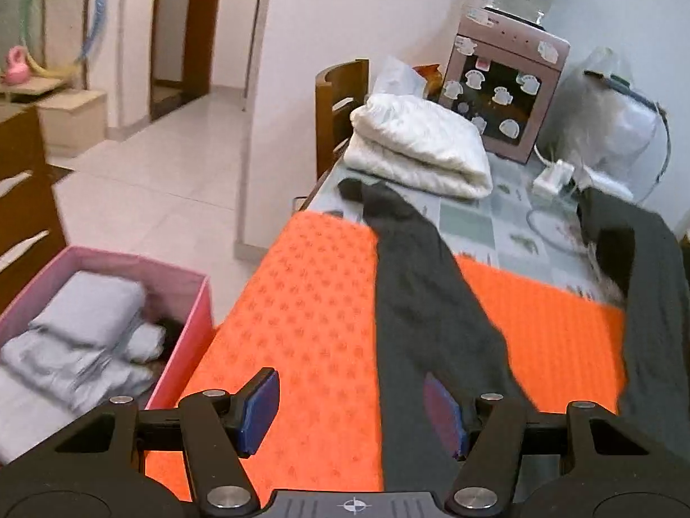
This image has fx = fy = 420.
Does the white quilt seen at (411, 141) measure wider than 0.1 m across? Answer yes or no.
Answer: Yes
the white quilt seen at (411, 141) or the long dark grey garment seen at (661, 398) nearer to camera
Answer: The long dark grey garment
